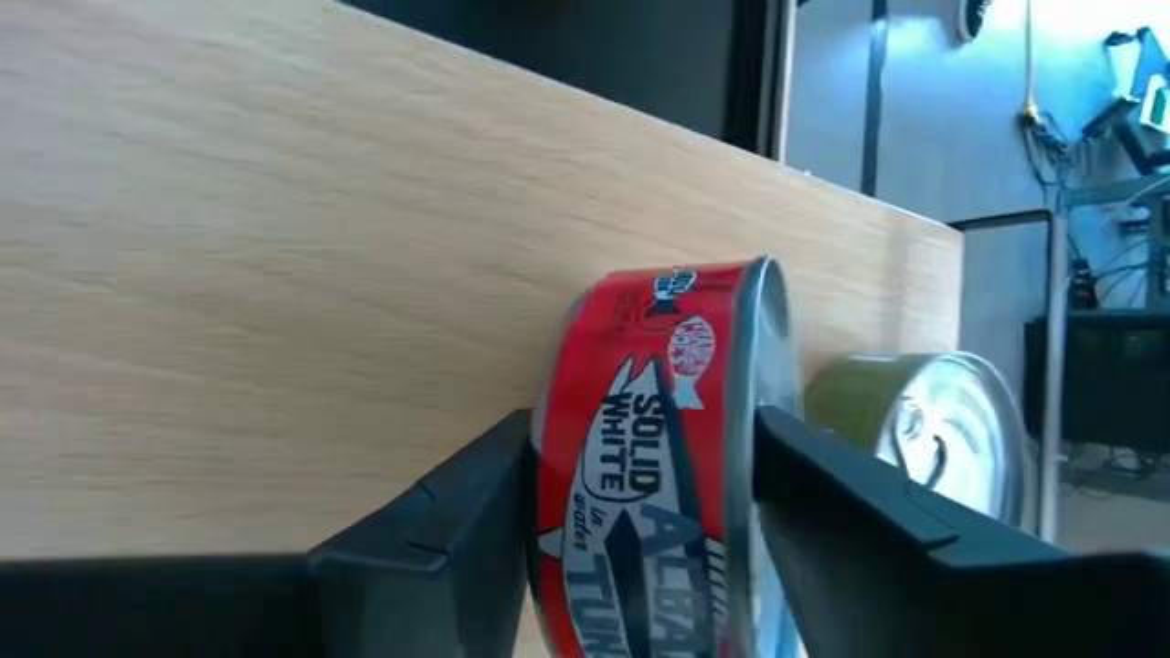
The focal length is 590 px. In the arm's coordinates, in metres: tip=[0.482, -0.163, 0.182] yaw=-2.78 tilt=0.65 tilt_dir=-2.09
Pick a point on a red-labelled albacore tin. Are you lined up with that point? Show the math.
Red-labelled albacore tin: at (662, 457)
Spot straight below the gripper: (554, 410)
Error right in the image ≈ -0.016 m, ignoring height (the point only appears right of the landing spot because of the viewpoint)
Error up in the image ≈ 0.000 m
Image right, in the arm's axes = (cos(yaw), sin(yaw)) = (cos(-2.78), sin(-2.78)) = (-0.935, -0.354)
Image up, in the arm's axes = (-sin(yaw), cos(yaw)) = (0.354, -0.935)
Move = error right × image right + error up × image up = -0.016 × (-0.935, -0.354) + 0.000 × (0.354, -0.935) = (0.015, 0.006) m
New position = tip + move = (0.482, -0.163) + (0.015, 0.006) = (0.497, -0.157) m
Distance to move = √(0.015² + 0.006²) = 0.016 m
Lined up (within 0.02 m)? 0.016 < 0.02, so yes
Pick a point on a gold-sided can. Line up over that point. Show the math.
Gold-sided can: at (914, 430)
Spot straight below the gripper: (554, 410)
Error right in the image ≈ 0.100 m
Error up in the image ≈ -0.009 m
Image right, in the arm's axes = (cos(yaw), sin(yaw)) = (cos(-2.78), sin(-2.78)) = (-0.935, -0.354)
Image up, in the arm's axes = (-sin(yaw), cos(yaw)) = (0.354, -0.935)
Move = error right × image right + error up × image up = 0.100 × (-0.935, -0.354) + (-0.009) × (0.354, -0.935) = (-0.097, -0.027) m
New position = tip + move = (0.482, -0.163) + (-0.097, -0.027) = (0.385, -0.190) m
Distance to move = √((-0.097)² + (-0.027)²) = 0.101 m
Lined up already (within 0.02 m)? 0.101 ≥ 0.02, so no
